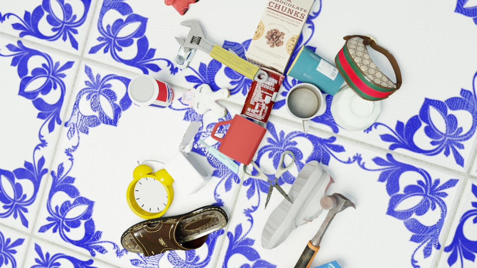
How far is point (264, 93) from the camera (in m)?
0.778
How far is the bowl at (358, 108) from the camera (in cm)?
79.4
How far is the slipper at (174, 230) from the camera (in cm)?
82.7
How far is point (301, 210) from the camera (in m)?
0.753
